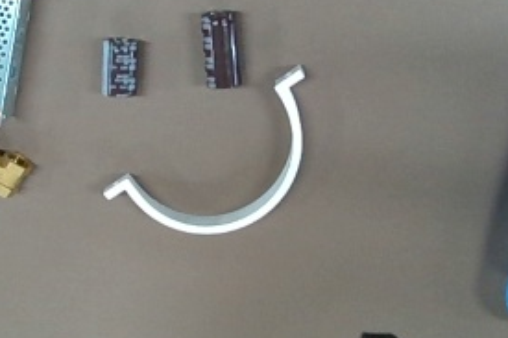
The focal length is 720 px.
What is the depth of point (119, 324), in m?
0.666
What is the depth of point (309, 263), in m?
0.641
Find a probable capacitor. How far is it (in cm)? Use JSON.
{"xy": [220, 34], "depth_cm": 58.0}
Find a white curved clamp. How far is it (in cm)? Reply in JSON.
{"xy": [205, 224], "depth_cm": 62.1}
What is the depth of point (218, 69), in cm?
58.4
